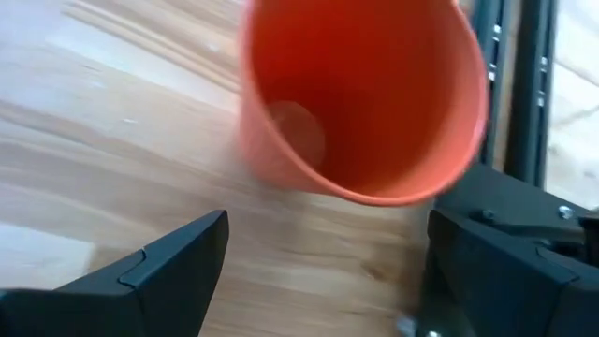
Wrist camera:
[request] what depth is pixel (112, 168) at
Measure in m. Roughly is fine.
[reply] 0.15 m
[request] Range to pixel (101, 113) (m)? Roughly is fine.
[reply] 0.16 m
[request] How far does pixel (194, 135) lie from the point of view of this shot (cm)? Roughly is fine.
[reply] 17 cm
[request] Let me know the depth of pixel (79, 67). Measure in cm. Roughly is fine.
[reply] 15 cm
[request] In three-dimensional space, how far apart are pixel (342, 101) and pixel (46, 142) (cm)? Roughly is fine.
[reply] 15 cm
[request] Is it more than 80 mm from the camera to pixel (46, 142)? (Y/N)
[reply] Y
